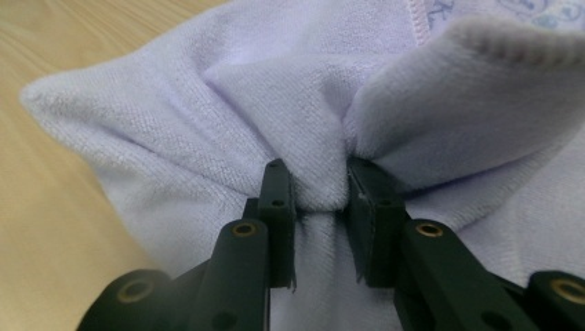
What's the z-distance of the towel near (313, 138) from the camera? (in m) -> 0.097
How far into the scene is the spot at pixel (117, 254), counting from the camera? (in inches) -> 5.1
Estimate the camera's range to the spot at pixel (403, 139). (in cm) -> 9.0
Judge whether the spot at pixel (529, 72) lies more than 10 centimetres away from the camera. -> no
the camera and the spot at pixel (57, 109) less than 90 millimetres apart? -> no
